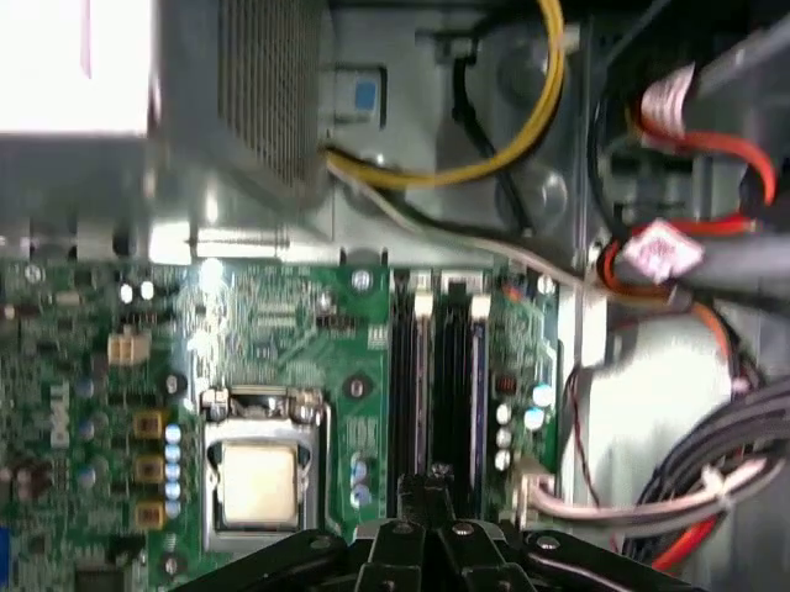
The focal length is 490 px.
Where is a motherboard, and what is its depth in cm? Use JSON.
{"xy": [210, 410], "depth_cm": 19.5}
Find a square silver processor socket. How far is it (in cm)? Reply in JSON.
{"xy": [259, 471], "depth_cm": 19.3}
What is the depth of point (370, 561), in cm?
9.2
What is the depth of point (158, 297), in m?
0.196
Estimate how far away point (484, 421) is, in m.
0.176
